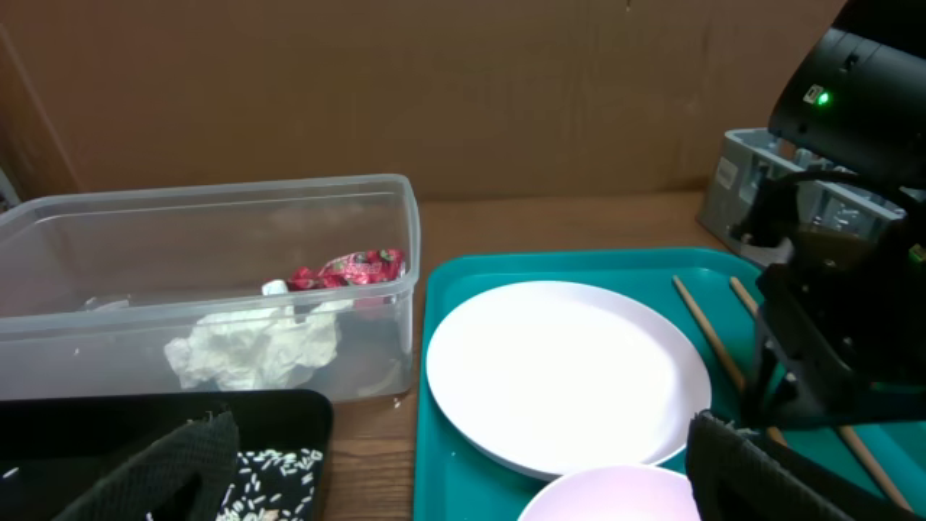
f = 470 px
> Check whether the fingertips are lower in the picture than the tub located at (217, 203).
Yes.
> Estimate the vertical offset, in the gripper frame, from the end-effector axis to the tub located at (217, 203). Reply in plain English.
The gripper's vertical error to the tub located at (217, 203), expressed in its own frame, is 60 mm down.
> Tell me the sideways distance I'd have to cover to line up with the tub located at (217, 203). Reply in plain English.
In the left-right direction, the tub located at (217, 203) is displaced from the claw by 215 mm left.
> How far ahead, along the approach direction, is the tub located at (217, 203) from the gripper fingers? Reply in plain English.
The remaining forward travel before the fingers are even with the tub located at (217, 203) is 316 mm.
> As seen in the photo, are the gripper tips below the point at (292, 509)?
No.
